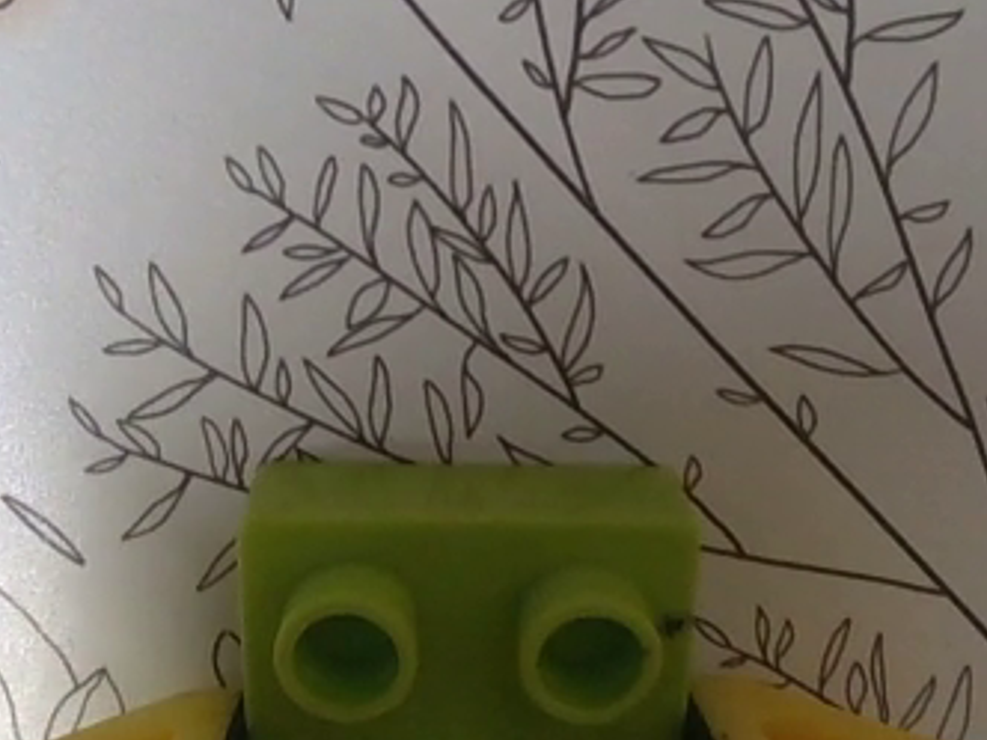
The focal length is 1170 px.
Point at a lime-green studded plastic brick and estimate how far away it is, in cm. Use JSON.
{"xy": [462, 634], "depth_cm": 7.9}
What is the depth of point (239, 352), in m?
0.09
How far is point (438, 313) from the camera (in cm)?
8.4
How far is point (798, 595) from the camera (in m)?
0.09
